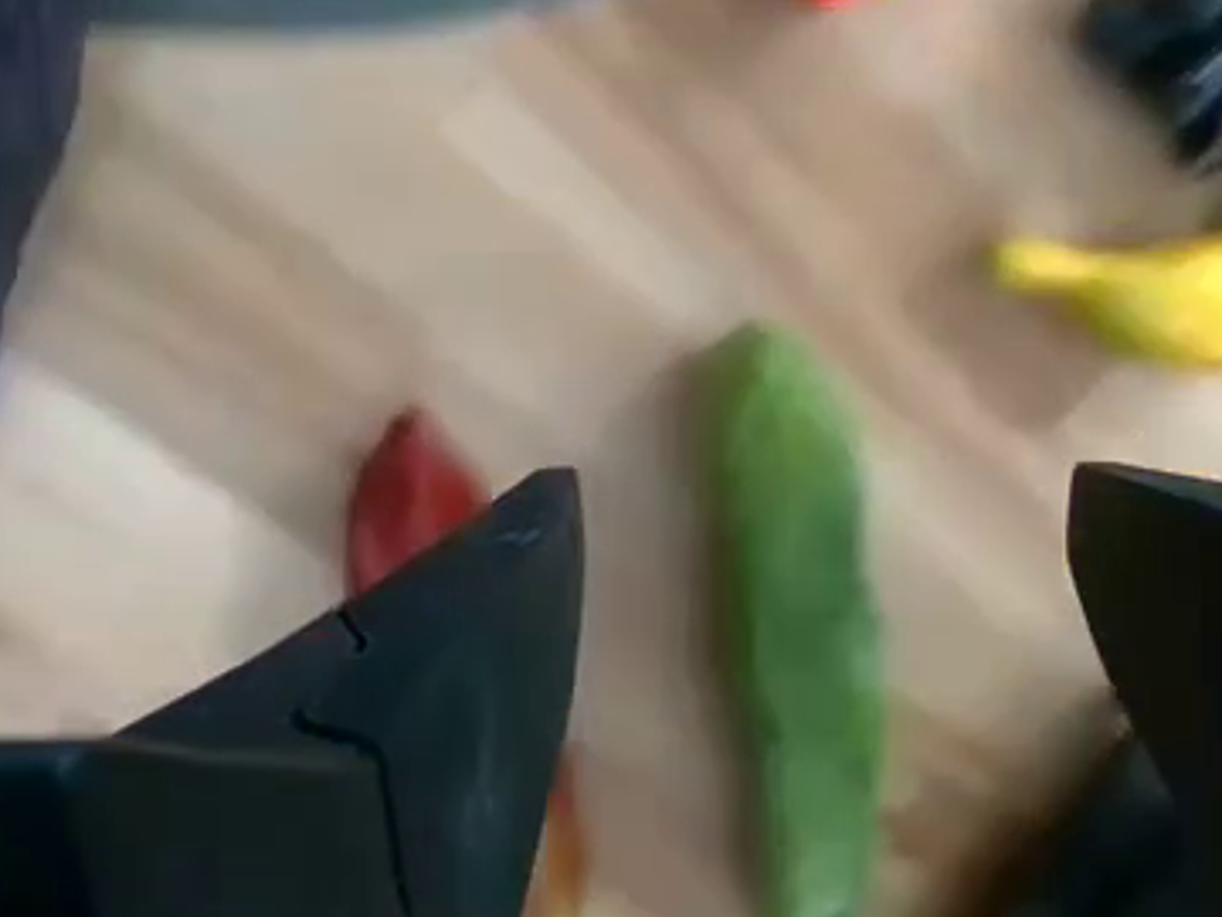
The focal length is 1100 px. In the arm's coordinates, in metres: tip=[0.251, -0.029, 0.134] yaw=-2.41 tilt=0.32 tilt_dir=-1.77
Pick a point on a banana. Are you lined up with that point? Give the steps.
Banana: pixel (1220, 300)
Spot straight below the gripper: (613, 294)
Error right in the picture ≈ 0.142 m
Error up in the picture ≈ -0.002 m
Picture right, in the arm's axes = (cos(yaw), sin(yaw)) = (cos(-2.41), sin(-2.41)) = (-0.744, -0.668)
Picture up, in the arm's axes = (-sin(yaw), cos(yaw)) = (0.668, -0.744)
Move = error right × picture right + error up × picture up = 0.142 × (-0.744, -0.668) + (-0.002) × (0.668, -0.744) = (-0.107, -0.093) m
Goal = tip + move = (0.251, -0.029) + (-0.107, -0.093) = (0.144, -0.122) m
Distance to move = √((-0.107)² + (-0.093)²) = 0.142 m
Lined up (within 0.02 m)? 0.142 ≥ 0.02, so no
